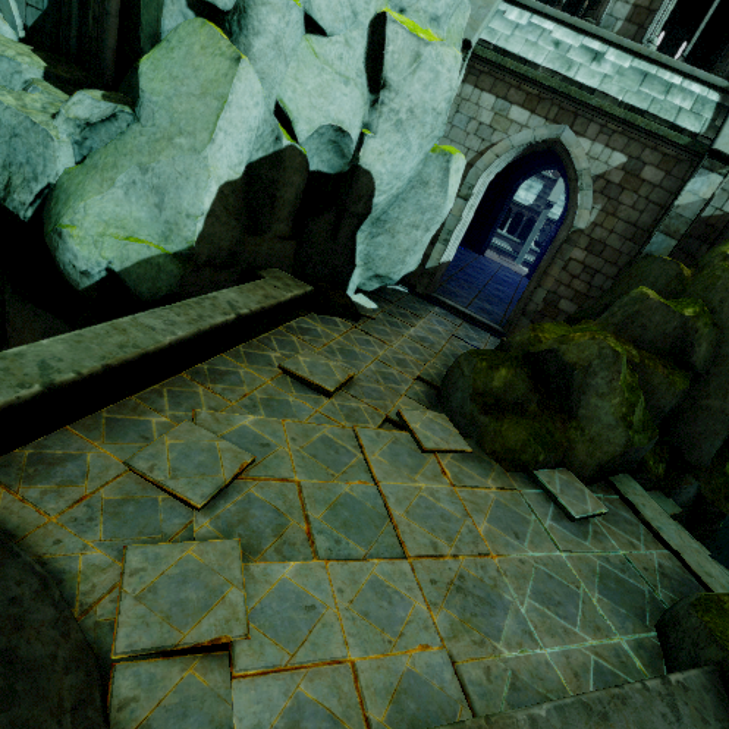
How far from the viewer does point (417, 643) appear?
174 inches

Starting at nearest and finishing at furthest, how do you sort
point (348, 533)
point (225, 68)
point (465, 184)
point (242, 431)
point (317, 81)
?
point (348, 533) < point (242, 431) < point (225, 68) < point (317, 81) < point (465, 184)

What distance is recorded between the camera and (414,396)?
29.5ft

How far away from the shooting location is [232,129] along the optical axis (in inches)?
324

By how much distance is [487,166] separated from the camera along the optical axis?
1309cm

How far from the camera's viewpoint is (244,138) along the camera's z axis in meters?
8.50

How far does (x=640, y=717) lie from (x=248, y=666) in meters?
3.46

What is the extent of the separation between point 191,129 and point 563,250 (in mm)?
9632

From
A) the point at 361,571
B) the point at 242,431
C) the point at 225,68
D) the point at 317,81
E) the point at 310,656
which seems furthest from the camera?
the point at 317,81

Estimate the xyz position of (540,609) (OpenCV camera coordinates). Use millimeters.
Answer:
(2127, 2971, 5371)

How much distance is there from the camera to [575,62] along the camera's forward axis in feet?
38.9

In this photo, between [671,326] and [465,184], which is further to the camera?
[465,184]

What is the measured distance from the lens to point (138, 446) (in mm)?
5417

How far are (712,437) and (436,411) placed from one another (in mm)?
6226

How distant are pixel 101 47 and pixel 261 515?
11.4m

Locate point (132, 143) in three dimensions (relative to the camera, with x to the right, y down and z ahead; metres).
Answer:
(-3.88, -3.67, 8.36)

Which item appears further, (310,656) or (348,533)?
(348,533)

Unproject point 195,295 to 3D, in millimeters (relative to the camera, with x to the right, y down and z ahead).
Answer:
(-3005, -1183, 8609)

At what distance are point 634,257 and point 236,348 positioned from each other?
10515 mm

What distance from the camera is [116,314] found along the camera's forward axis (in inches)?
455

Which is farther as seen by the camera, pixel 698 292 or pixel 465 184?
pixel 465 184

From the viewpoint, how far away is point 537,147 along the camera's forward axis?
12.7 meters

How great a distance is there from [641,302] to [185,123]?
911 cm
